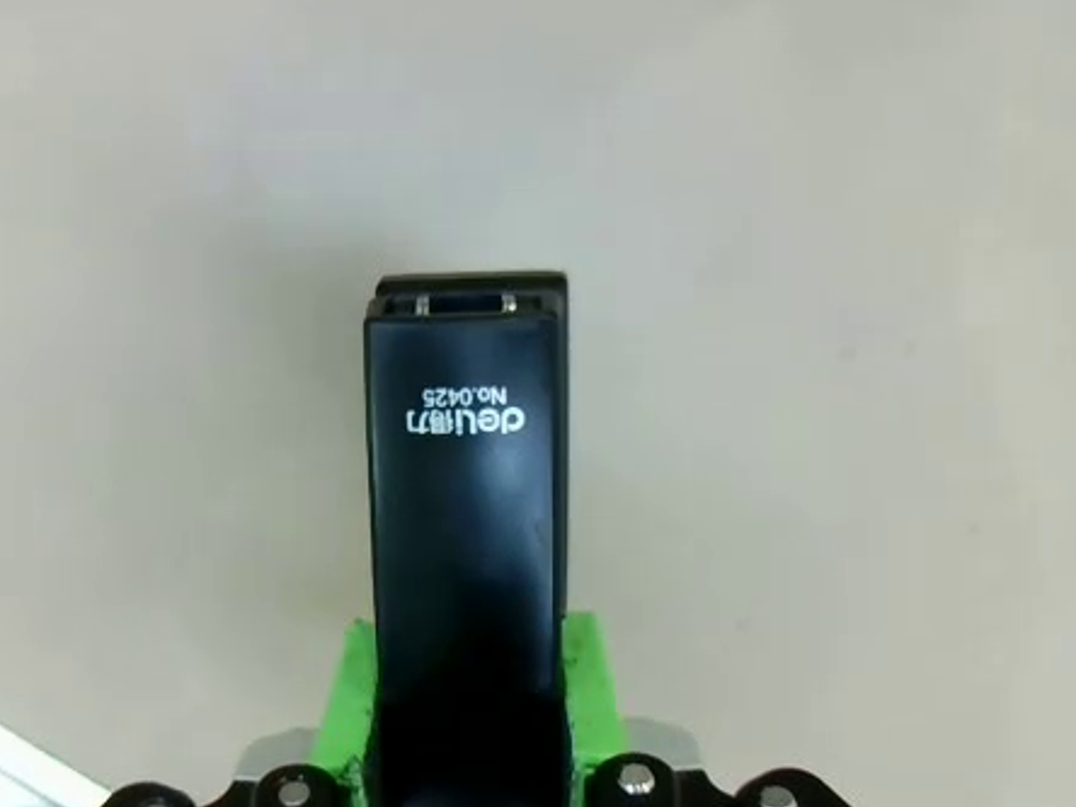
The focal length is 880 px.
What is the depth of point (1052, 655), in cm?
32.9
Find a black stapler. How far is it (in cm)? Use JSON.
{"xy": [464, 490], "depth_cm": 12.4}
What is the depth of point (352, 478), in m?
0.27
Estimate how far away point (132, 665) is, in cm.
28.1
